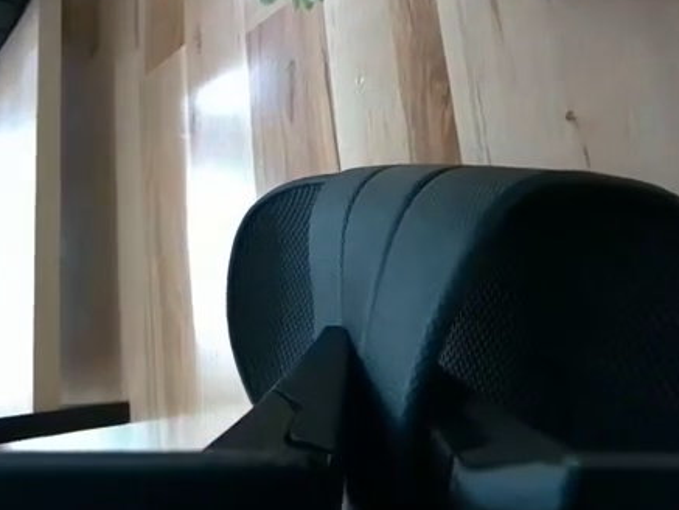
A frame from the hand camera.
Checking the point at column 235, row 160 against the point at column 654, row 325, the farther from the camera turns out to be the point at column 235, row 160.
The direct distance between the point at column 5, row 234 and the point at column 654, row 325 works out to 305mm.
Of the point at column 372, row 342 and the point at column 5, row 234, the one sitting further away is the point at column 5, row 234.
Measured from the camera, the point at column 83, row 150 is 318mm away.
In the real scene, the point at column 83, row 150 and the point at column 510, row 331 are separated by 303mm, point to point.
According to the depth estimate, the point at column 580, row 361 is 107mm from the camera.
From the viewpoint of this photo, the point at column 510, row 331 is 107mm away.
